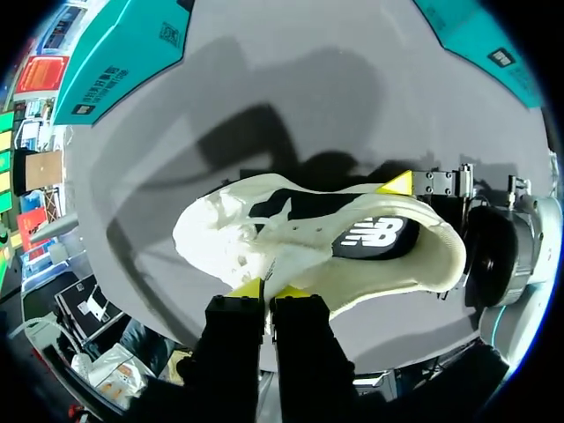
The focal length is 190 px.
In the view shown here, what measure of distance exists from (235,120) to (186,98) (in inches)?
3.66

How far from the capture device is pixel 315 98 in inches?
6.84

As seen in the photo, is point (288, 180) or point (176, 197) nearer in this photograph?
point (288, 180)

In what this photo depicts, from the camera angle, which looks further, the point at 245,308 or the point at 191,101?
the point at 191,101

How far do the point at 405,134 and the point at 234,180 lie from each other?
0.21 m

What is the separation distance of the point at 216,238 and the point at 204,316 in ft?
0.77

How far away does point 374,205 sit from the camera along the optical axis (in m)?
0.12

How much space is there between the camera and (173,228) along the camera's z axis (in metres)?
0.26

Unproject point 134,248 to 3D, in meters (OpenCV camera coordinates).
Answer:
(-0.298, 0.080, 0.306)

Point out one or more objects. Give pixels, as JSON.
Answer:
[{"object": "tongue", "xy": [267, 265]}]

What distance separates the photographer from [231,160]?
21.3cm

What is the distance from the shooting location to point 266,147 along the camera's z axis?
0.655 ft

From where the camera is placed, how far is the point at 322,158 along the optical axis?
18.9 centimetres

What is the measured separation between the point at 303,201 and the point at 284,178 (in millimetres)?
53

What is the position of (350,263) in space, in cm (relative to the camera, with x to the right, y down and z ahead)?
(7.0, 5.0, 16.0)

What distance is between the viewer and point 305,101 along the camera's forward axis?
17.7 centimetres

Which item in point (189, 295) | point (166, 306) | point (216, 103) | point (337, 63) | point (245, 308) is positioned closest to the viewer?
point (245, 308)

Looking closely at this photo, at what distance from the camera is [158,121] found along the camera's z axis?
223mm
